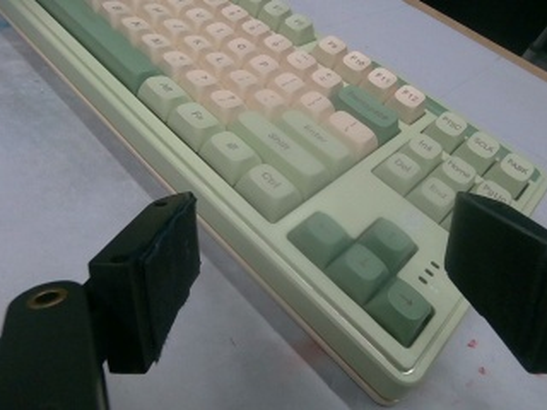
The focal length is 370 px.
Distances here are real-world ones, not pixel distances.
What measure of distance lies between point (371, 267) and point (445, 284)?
32 mm

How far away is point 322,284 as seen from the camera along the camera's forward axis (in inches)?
5.10

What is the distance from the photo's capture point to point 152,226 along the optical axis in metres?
0.081

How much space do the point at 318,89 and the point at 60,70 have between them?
136 millimetres

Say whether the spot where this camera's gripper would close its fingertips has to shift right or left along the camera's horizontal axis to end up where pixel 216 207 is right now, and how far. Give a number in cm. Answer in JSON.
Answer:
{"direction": "left", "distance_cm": 3.7}

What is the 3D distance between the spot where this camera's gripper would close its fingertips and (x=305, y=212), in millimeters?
38

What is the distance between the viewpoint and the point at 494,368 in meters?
0.145

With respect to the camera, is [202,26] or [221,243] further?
[202,26]

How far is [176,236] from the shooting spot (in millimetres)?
86

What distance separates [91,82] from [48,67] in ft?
0.167

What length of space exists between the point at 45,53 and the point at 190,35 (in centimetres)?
7.8

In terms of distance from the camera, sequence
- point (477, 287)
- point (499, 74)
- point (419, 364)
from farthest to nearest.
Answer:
1. point (499, 74)
2. point (419, 364)
3. point (477, 287)

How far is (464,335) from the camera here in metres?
0.152

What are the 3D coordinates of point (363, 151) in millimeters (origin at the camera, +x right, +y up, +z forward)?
(42, 25, 173)

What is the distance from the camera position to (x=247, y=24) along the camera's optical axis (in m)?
0.218

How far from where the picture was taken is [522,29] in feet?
4.452

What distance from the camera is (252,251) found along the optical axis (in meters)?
0.142

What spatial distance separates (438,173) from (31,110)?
0.198 m

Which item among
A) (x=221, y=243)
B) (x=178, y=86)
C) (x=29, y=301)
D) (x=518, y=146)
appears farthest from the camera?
(x=518, y=146)

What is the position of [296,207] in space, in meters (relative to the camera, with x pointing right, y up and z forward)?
(0.010, -0.001, 0.151)

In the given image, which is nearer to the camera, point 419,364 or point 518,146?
point 419,364

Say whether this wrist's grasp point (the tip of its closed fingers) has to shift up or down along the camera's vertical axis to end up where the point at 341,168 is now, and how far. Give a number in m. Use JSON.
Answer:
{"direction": "up", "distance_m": 0.025}

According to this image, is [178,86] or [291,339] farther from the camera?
[178,86]

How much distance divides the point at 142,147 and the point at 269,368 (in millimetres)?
107

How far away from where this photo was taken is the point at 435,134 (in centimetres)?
18.8

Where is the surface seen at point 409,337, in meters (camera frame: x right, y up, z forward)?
(0.045, -0.044, 0.120)

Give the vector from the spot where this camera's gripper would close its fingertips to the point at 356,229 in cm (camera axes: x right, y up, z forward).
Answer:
(1.9, -0.1, 3.6)
